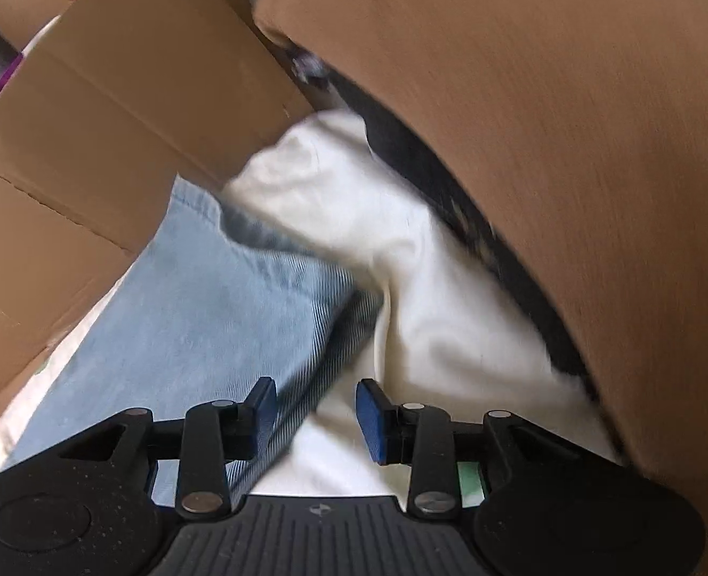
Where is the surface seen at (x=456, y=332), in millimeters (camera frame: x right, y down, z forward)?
(40, 17, 151)

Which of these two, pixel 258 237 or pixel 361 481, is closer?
pixel 361 481

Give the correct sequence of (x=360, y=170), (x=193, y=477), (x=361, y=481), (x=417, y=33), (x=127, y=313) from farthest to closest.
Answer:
(x=127, y=313), (x=360, y=170), (x=361, y=481), (x=417, y=33), (x=193, y=477)

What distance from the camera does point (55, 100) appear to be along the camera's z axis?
0.222 m

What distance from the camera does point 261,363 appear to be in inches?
7.56

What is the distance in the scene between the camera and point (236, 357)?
0.204 metres

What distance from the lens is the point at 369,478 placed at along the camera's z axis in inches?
5.53

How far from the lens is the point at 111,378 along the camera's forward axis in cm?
25.4

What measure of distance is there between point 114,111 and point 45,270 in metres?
0.210

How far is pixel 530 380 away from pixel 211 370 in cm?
16.7

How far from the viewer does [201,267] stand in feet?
0.806

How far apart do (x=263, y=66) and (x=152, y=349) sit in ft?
0.747

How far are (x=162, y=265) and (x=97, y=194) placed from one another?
0.118m

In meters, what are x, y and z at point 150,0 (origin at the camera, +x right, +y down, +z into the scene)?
(-0.143, -0.210, 0.201)

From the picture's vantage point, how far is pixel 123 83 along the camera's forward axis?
239mm

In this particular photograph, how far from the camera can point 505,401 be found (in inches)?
5.29

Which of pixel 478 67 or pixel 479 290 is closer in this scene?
pixel 478 67
